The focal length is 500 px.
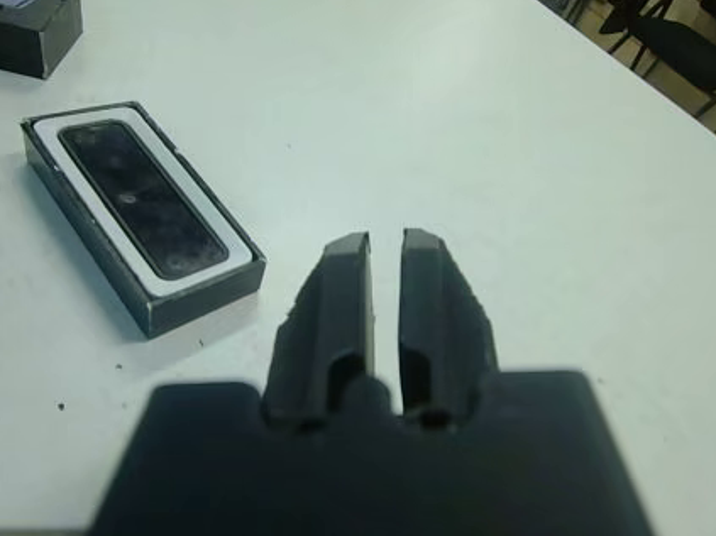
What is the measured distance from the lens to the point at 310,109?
0.32 meters

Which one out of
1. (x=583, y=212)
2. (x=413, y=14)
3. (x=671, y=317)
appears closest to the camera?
(x=671, y=317)

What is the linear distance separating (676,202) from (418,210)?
24.8cm

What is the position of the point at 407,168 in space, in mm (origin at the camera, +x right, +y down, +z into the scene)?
(31, -63, 312)

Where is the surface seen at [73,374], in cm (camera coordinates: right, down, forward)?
(-9.7, 3.6, 17.6)

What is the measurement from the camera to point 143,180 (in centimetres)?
21.1

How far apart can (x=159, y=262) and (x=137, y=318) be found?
2.3 centimetres

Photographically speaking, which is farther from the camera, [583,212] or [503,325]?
[583,212]

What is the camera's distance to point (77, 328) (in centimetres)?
18.7

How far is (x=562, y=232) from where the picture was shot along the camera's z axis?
0.32 metres

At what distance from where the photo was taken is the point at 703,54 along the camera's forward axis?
2223mm

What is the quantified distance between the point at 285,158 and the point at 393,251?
0.08 metres

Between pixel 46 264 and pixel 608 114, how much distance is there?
1.530ft

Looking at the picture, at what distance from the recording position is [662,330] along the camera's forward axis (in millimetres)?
291

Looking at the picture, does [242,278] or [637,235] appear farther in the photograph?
[637,235]

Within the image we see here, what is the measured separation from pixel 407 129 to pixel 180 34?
0.520ft

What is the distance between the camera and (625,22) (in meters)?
2.44

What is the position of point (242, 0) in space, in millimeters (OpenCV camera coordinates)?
(-87, -202, 381)

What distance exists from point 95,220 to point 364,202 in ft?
0.45

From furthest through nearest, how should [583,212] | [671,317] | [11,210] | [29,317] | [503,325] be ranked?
[583,212] → [671,317] → [503,325] → [11,210] → [29,317]

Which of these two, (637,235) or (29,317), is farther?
(637,235)

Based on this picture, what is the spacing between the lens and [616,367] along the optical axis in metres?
0.26

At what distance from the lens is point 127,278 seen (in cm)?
18.4
